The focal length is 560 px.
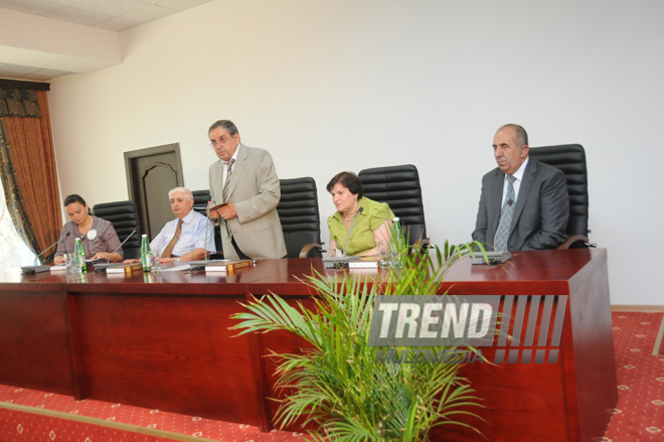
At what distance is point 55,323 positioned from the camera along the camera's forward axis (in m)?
2.78

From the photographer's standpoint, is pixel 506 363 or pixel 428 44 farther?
pixel 428 44

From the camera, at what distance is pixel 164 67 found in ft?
18.7

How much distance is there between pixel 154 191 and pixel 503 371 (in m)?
5.07

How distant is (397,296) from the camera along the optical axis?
4.78ft

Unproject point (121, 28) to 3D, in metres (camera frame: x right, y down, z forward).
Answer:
(-2.21, -2.02, 5.92)

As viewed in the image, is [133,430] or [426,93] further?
[426,93]

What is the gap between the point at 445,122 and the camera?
425 cm

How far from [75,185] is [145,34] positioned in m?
1.98

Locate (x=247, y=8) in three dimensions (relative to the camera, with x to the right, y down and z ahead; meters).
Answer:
(-0.77, -1.94, 5.14)

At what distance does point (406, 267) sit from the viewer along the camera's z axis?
1654 millimetres

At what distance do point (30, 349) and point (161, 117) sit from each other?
332cm

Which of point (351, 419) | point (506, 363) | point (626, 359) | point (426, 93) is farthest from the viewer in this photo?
point (426, 93)

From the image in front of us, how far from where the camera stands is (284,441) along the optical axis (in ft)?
6.70

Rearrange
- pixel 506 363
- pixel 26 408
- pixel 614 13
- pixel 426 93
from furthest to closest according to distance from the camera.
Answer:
1. pixel 426 93
2. pixel 614 13
3. pixel 26 408
4. pixel 506 363

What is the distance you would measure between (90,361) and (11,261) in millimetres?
4158

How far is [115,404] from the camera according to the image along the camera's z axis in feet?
8.59

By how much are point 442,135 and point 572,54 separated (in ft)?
3.39

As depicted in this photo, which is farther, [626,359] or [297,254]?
[297,254]

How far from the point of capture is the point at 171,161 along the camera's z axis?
5.83m

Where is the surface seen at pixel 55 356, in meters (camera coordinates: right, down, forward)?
(-1.38, 0.68, 2.83)

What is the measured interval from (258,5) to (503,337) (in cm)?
431

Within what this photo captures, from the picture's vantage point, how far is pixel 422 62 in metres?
4.30
